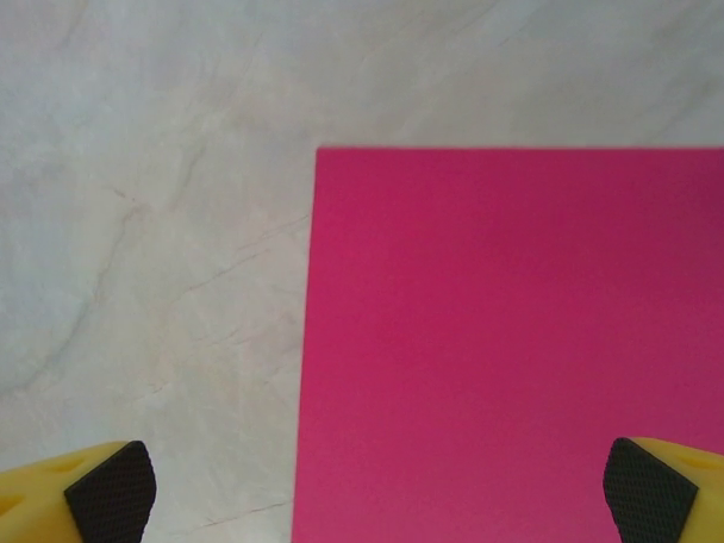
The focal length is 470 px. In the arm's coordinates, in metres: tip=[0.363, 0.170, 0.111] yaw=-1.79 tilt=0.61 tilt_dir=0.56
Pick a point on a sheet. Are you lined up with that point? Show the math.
Sheet: pixel (531, 345)
Where the gripper would land if lowered straight down: (489, 366)
Offset right in the image ≈ 0.015 m
Offset up in the image ≈ 0.010 m
Image right, in the arm's axes = (cos(yaw), sin(yaw)) = (cos(-1.79), sin(-1.79)) = (-0.217, -0.976)
Image up, in the arm's axes = (-sin(yaw), cos(yaw)) = (0.976, -0.217)
Move = offset right · image right + offset up · image up = 0.015 · (-0.217, -0.976) + 0.010 · (0.976, -0.217) = (0.007, -0.017) m
Target = tip + move = (0.363, 0.170) + (0.007, -0.017) = (0.370, 0.153) m
Distance to move = √(0.007² + (-0.017)²) = 0.018 m
Lined up (within 0.02 m)? 0.018 < 0.02, so yes
